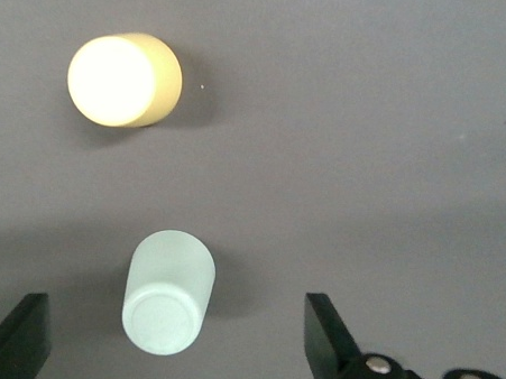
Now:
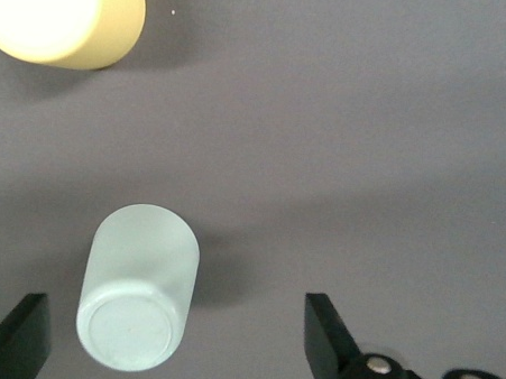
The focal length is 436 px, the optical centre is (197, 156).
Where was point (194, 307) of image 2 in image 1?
[210, 316]
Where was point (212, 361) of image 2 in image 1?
[223, 365]
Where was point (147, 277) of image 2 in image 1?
[175, 282]
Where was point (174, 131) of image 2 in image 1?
[199, 174]
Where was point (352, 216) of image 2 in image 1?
[339, 247]
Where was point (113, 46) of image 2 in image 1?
[158, 112]
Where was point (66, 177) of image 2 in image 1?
[115, 206]
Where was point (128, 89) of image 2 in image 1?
[166, 141]
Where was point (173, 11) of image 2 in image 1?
[202, 86]
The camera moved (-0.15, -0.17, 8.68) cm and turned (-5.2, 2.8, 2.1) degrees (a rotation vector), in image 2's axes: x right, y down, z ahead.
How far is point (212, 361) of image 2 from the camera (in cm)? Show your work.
Same point in image 1: (223, 365)
Lens distortion: small
With the camera's turn undone = (223, 365) rotated by (5.2, -2.8, -2.1) degrees = (208, 317)
Parallax in y = 317 − 361 = -44 px
Pixels from centre = 317 − 156 = 161 px
Depth = (focal length × move down − pixels from centre × move ahead) / parallax = (436 × (-0.17) − 161 × 8.68) / (-44) = (-74.12 − 1397.48) / (-44) = -1471.6 / (-44) = 33.4 cm
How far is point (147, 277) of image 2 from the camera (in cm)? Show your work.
Same point in image 1: (175, 282)
Lens distortion: small
With the camera's turn undone = (175, 282) rotated by (5.2, -2.8, -2.1) degrees = (158, 242)
Parallax in y = 242 − 277 = -35 px
Pixels from centre = 242 − 156 = 86 px
Depth = (focal length × move down − pixels from centre × move ahead) / parallax = (436 × (-0.17) − 86 × 8.68) / (-35) = (-74.12 − 746.48) / (-35) = -820.6 / (-35) = 23.4 cm
